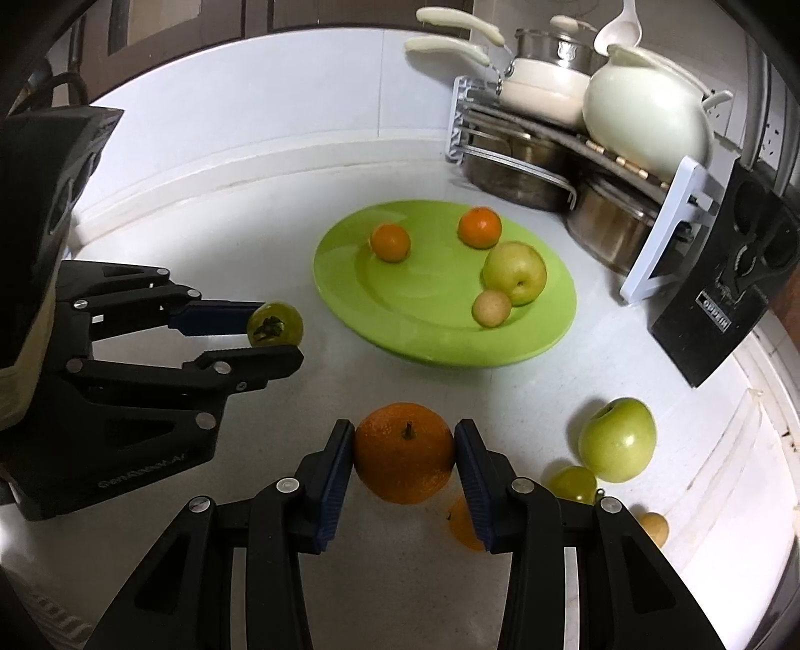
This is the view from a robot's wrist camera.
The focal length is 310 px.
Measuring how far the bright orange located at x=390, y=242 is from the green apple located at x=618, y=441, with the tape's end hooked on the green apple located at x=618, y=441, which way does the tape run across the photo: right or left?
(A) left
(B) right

(A)

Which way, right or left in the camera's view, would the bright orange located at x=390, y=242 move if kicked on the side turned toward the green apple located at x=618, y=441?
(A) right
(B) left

(B)

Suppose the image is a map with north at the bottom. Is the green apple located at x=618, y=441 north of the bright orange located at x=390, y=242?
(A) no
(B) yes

(B)

